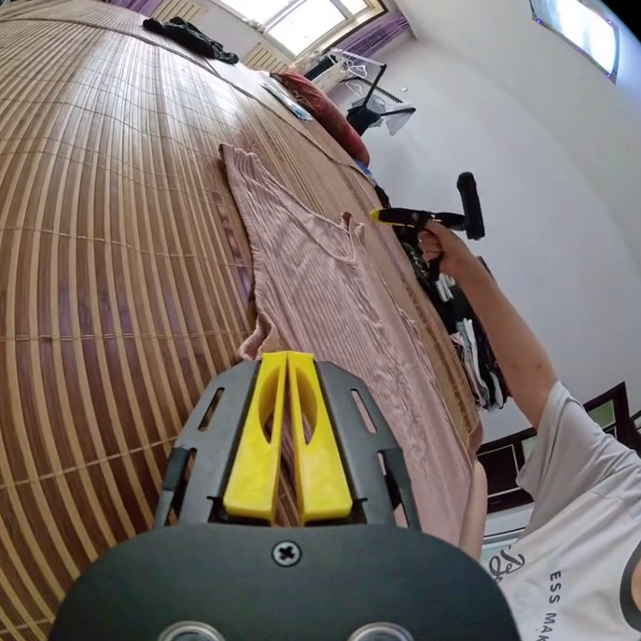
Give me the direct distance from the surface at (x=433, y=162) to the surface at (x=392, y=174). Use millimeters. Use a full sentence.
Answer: The distance of the surface at (x=433, y=162) from the surface at (x=392, y=174) is about 643 mm.
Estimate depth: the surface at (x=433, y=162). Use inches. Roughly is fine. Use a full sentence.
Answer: The surface at (x=433, y=162) has a depth from the camera of 129 in.
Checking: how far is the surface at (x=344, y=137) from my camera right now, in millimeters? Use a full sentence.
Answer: The camera is separated from the surface at (x=344, y=137) by 1526 mm.
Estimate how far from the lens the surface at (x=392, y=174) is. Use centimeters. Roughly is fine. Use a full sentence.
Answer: The camera is separated from the surface at (x=392, y=174) by 362 cm.
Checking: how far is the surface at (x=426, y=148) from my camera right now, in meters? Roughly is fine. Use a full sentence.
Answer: The distance from the camera to the surface at (x=426, y=148) is 3.28 m.
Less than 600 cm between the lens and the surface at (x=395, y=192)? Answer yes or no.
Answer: yes
